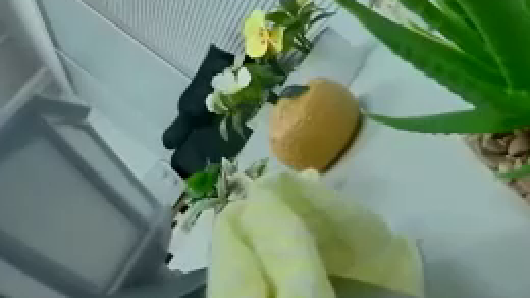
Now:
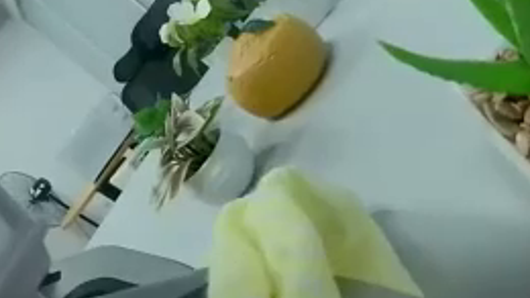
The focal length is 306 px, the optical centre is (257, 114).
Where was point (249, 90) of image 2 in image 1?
[291, 150]
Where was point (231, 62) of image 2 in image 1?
[272, 125]
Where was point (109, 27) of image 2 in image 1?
[156, 99]
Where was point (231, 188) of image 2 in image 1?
hidden
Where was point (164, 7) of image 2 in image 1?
[207, 77]
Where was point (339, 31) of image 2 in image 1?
[368, 88]
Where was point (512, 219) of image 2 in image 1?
[529, 240]
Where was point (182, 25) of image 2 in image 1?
[226, 94]
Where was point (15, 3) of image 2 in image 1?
[67, 79]
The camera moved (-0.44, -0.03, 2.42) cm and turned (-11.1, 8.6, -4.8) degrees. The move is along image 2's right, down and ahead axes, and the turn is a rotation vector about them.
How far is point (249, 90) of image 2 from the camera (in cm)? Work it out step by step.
In image 1: (291, 150)
Lens distortion: small
Without the rotation = (291, 150) rotated by (11.1, -8.6, 4.8) degrees = (244, 91)
Disparity in x = 244 - 249 = -5 px, too small to triangulate
Estimated depth: about 25.6 cm
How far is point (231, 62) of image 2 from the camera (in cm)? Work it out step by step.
In image 1: (272, 125)
Lens distortion: small
Without the rotation = (272, 125) rotated by (11.1, -8.6, 4.8) degrees = (227, 64)
Disparity in x = 227 - 231 = -4 px, too small to triangulate
Estimated depth: about 27.3 cm
